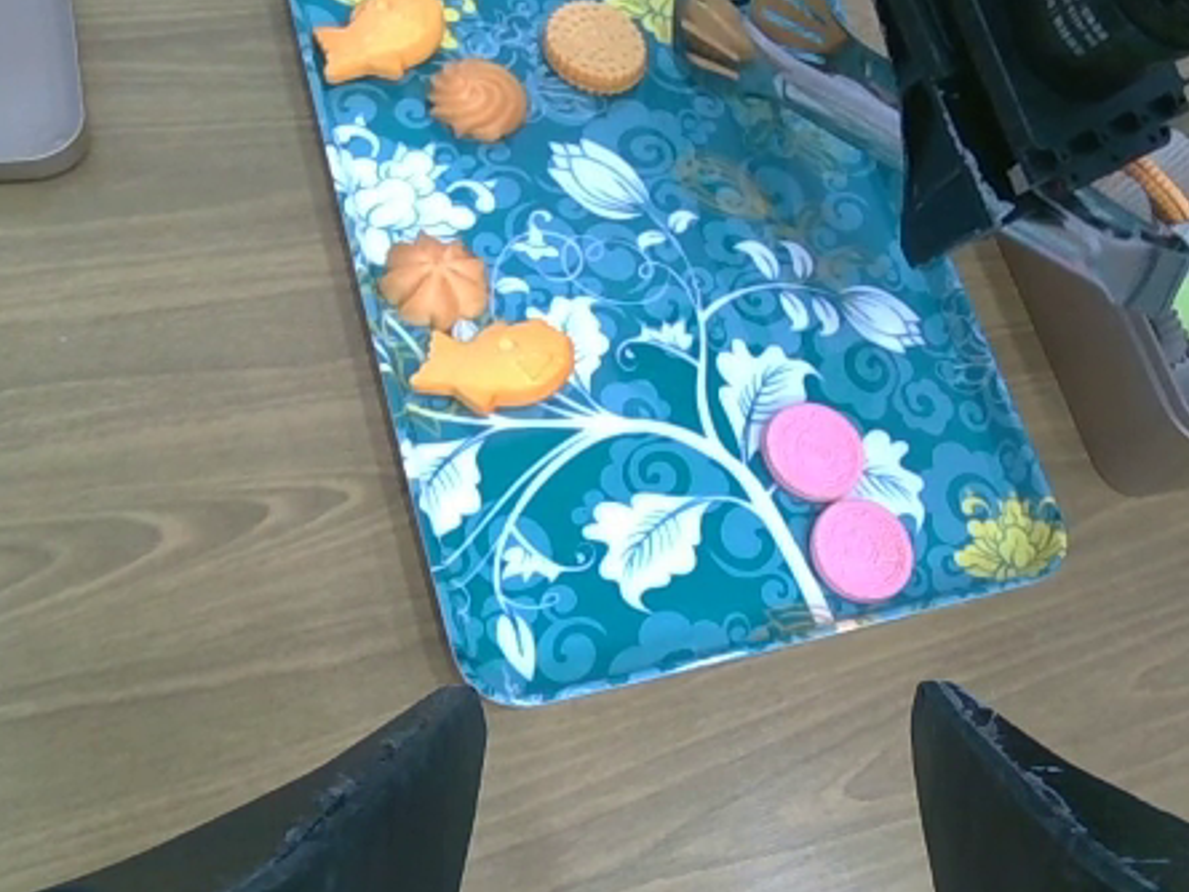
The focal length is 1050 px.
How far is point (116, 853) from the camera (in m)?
0.317
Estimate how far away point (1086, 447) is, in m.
0.489
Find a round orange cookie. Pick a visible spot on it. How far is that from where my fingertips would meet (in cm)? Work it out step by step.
Where the fingertips would meet: pixel (693, 709), depth ~ 14.9 cm
Round orange cookie: pixel (594, 44), depth ~ 46.4 cm
Forward = object depth - fingertip depth = 46.4 - 14.9 = 31.5 cm
Right of the fingertips ~ -4.8 cm
Down from the fingertips ~ -26.0 cm
Distance = sqrt(forward**2 + right**2 + down**2) = sqrt(31.5**2 + (-4.8)**2 + (-26.0)**2) = 41.1 cm
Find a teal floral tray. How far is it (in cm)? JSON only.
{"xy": [701, 236], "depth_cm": 45.9}
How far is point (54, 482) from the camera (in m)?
0.348
